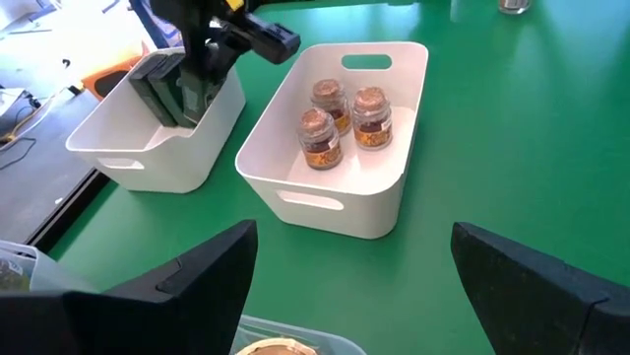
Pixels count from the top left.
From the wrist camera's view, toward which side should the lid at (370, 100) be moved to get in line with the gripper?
left

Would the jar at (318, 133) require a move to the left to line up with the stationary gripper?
No

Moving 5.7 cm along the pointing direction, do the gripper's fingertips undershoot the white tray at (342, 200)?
Yes

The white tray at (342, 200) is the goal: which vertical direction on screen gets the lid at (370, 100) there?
down

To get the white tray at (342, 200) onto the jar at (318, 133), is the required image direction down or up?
up

